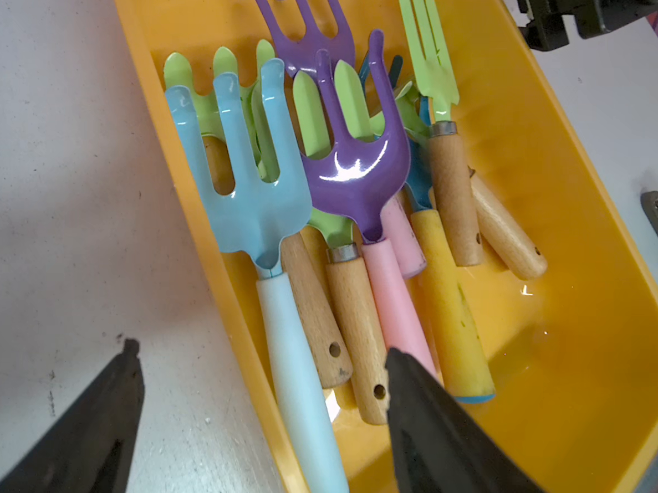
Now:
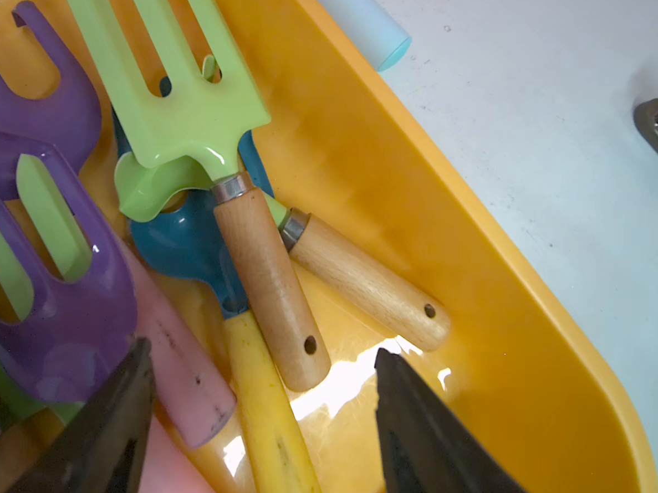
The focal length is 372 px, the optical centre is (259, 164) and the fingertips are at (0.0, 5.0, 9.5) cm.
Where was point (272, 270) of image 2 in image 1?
[466, 183]
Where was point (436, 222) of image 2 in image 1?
[562, 189]
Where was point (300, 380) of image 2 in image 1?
[468, 257]
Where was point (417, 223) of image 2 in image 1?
[544, 191]
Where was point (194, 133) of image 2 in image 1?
[437, 87]
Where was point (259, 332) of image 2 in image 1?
[442, 223]
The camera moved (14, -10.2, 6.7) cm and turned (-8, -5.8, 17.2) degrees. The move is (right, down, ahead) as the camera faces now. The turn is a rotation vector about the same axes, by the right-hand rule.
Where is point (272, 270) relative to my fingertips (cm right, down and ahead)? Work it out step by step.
Same point in image 1: (466, 183)
Lens distortion: small
Without the rotation = (466, 183) rotated by (8, 5.8, -17.2) degrees = (509, 58)
Disparity in x = 509 - 272 = 237 px
Pixels from centre = 509 - 259 = 250 px
Depth = (focal length * move right - pixels from centre * move ahead) / disparity = (372 * 14 - 250 * 6.7) / 237 = (5208 - 1675) / 237 = 3533 / 237 = 14.9 cm
Right of the camera ~ 0.5 cm
Down from the camera ~ 4.0 cm
From the fingertips = (right, down, depth) - fingertips = (0.5, 4.0, 14.9) - (0.0, 5.0, 9.5) = (0.5, -1.0, 5.4) cm
Between the fingers? no
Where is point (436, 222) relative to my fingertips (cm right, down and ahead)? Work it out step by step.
Same point in image 1: (562, 189)
Lens distortion: small
Without the rotation = (562, 189) rotated by (8, 5.8, -17.2) degrees = (621, 30)
Disparity in y = 30 - 222 = -192 px
Pixels from centre = 30 - 164 = -134 px
Depth = (focal length * move down - pixels from centre * move ahead) / disparity = (372 * (-10.2) - (-134) * 6.7) / (-192) = (-3794.4 - (-897.8)) / (-192) = -2896.6 / (-192) = 15.1 cm
Right of the camera ~ 7.2 cm
Down from the camera ~ 2.2 cm
From the fingertips = (right, down, depth) - fingertips = (7.2, 2.2, 15.1) - (0.0, 5.0, 9.5) = (7.2, -2.8, 5.6) cm
Between the fingers? no
